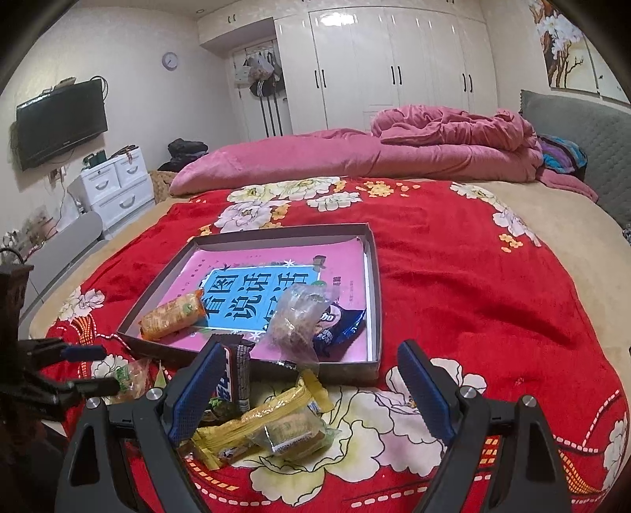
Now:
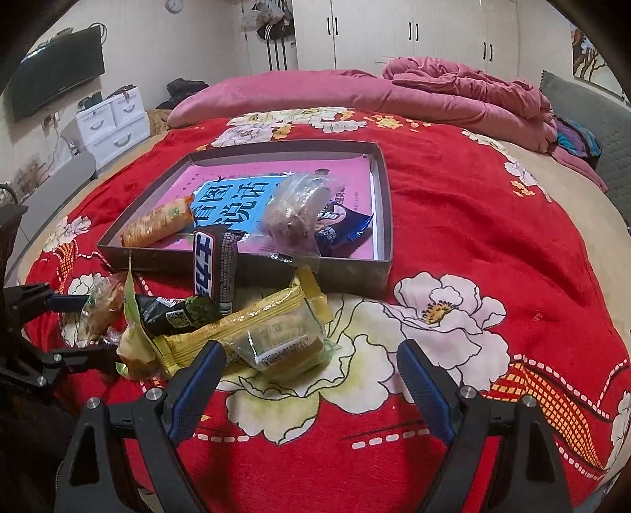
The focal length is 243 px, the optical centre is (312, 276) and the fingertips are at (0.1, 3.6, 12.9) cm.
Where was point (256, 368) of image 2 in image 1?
[272, 452]
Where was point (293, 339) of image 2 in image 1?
[300, 434]
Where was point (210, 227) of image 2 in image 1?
[225, 335]
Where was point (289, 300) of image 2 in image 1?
[295, 399]
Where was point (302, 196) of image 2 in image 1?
[300, 314]
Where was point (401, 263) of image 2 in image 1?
[391, 351]
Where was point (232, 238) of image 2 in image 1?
[245, 350]
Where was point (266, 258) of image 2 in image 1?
[274, 364]
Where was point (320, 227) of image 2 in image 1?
[319, 331]
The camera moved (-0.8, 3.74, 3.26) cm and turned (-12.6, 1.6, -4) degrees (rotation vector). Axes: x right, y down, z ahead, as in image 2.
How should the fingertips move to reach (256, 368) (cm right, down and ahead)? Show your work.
Match in image 1: (272, 452)
Lens distortion: too large to triangulate
Estimated depth ≈ 11.3 cm
Right of the camera ≈ -2.8 cm
Down from the camera ≈ 4.6 cm
From the fingertips = (right, down, depth) - fingertips = (-2.8, 4.6, 11.3) - (0.1, 3.6, 12.9) = (-2.9, 1.0, -1.6) cm
Between the fingers? maybe
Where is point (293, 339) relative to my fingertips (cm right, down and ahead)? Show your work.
Match in image 1: (300, 434)
Lens distortion: too large to triangulate
Estimated depth ≈ 11.3 cm
Right of the camera = (x - centre x) * depth / focal length = (293 - 312) * 11.3 / 243 = -0.9 cm
Down from the camera = (y - centre y) * depth / focal length = (339 - 276) * 11.3 / 243 = 2.9 cm
From the fingertips = (right, down, depth) - fingertips = (-0.9, 2.9, 11.3) - (0.1, 3.6, 12.9) = (-1.0, -0.7, -1.6) cm
Between the fingers? maybe
